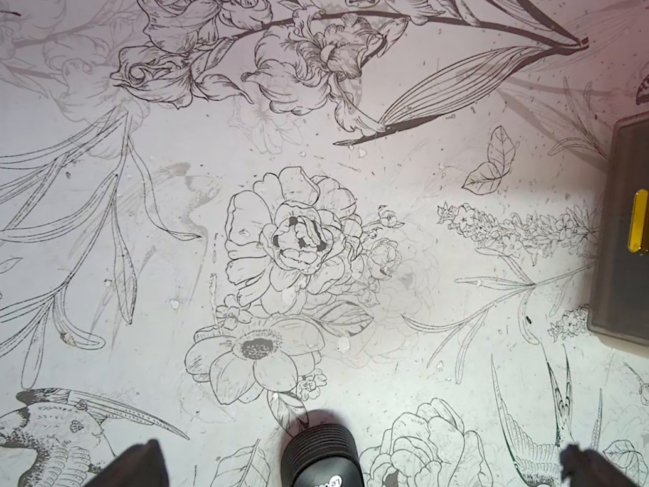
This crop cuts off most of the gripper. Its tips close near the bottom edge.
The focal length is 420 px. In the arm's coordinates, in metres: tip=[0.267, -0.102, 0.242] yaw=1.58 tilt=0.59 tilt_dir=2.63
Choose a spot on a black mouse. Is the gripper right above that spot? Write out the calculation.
Black mouse: pixel (319, 464)
Where the gripper would land: (267, 319)
Gap right in the picture ≈ 0.033 m
Gap up in the picture ≈ -0.093 m
Picture right, in the arm's axes = (cos(yaw), sin(yaw)) = (cos(1.58), sin(1.58)) = (-0.009, 1.000)
Picture up, in the arm's axes = (-sin(yaw), cos(yaw)) = (-1.000, -0.009)
Move = gap right × picture right + gap up × picture up = 0.033 × (-0.009, 1.000) + (-0.093) × (-1.000, -0.009) = (0.093, 0.034) m
New position = tip + move = (0.267, -0.102) + (0.093, 0.034) = (0.360, -0.068) m
Length of the move = √(0.093² + 0.034²) = 0.099 m
Lined up (within 0.02 m)? 0.099 ≥ 0.02, so no
